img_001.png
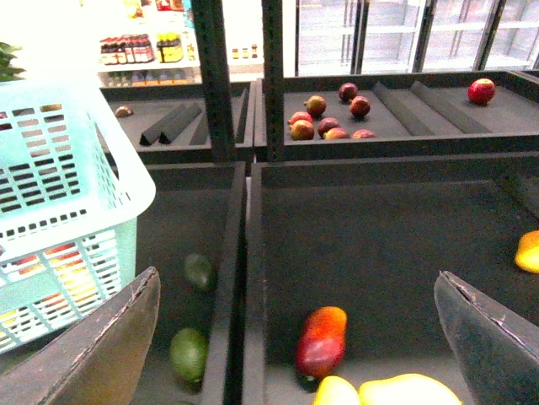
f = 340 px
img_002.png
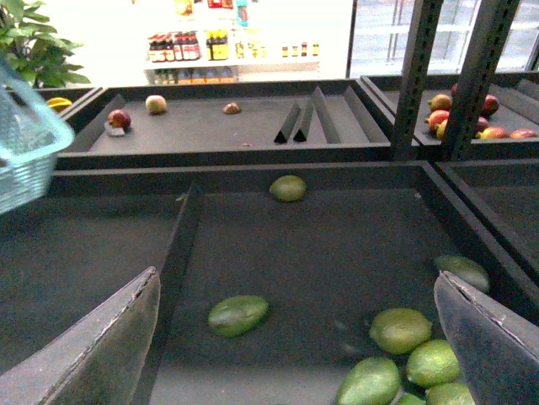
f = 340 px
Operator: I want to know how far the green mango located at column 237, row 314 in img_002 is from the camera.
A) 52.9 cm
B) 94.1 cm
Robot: A
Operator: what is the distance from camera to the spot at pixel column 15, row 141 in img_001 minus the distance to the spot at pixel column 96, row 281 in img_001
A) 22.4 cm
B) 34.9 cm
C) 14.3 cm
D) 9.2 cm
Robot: D
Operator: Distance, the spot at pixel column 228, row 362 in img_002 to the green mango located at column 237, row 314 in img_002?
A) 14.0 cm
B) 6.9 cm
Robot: B
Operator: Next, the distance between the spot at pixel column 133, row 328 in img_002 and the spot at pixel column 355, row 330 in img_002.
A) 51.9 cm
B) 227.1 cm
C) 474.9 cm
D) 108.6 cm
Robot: A
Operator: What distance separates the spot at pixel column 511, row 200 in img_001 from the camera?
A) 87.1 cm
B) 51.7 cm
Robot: A
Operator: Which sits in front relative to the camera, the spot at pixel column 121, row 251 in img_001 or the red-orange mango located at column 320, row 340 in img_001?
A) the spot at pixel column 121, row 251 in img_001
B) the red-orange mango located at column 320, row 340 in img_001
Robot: A
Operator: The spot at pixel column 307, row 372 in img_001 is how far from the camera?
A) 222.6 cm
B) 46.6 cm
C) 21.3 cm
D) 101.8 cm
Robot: B
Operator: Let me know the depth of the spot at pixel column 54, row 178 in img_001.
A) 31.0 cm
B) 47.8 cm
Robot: B
